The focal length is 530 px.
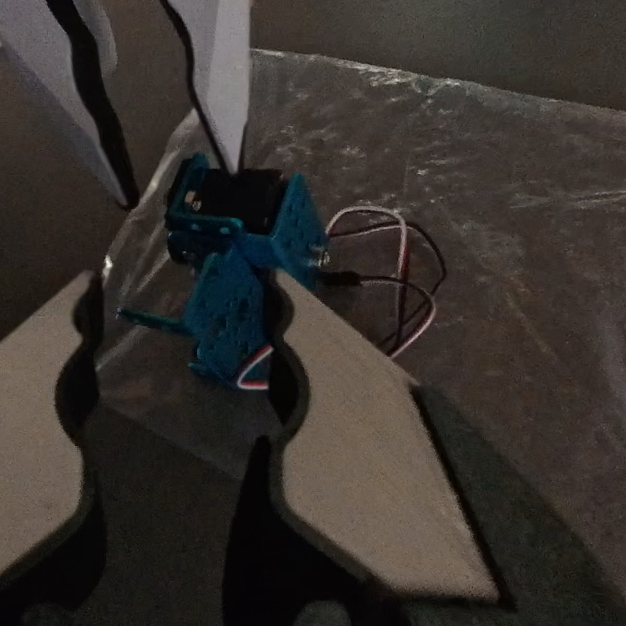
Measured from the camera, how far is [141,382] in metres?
0.198

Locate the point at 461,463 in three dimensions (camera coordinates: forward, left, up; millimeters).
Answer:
(85, -20, -22)

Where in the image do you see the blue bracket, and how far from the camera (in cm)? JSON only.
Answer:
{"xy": [226, 312], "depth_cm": 16.3}

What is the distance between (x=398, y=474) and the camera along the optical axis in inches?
3.17

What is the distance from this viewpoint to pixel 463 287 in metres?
0.202

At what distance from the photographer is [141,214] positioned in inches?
8.92

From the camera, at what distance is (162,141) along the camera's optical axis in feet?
0.790

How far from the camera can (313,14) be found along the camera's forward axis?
25.8 cm

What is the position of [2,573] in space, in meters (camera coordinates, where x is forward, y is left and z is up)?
(0.056, 0.037, -0.031)

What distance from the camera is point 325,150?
0.752 feet

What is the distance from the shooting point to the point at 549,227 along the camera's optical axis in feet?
0.680
